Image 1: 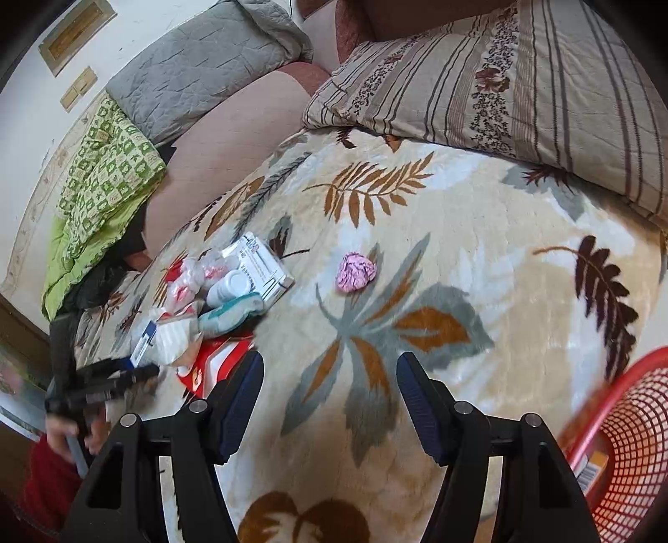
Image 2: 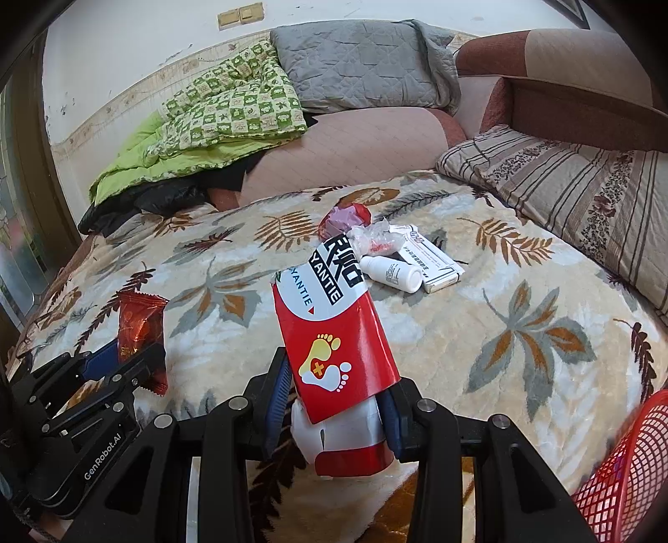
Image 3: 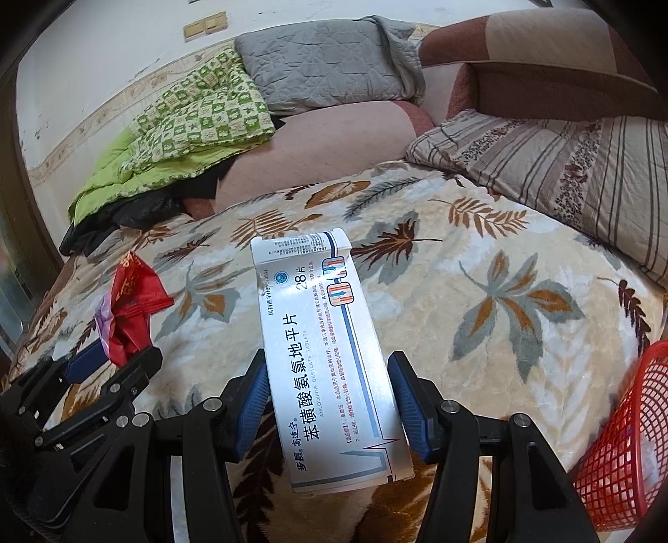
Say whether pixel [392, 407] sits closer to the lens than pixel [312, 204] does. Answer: yes
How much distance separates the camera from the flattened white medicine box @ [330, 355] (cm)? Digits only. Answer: 10.6
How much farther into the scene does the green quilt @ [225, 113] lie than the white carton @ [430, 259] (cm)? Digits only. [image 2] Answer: 23.0
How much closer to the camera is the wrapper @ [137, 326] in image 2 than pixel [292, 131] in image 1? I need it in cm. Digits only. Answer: 42.6
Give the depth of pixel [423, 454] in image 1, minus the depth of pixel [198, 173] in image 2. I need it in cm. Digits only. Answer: -45.5
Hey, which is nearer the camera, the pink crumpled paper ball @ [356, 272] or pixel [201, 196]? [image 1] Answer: pink crumpled paper ball @ [356, 272]
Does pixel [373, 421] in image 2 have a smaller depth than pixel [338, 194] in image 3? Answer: yes
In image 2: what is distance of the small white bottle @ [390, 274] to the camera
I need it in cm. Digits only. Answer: 26.8
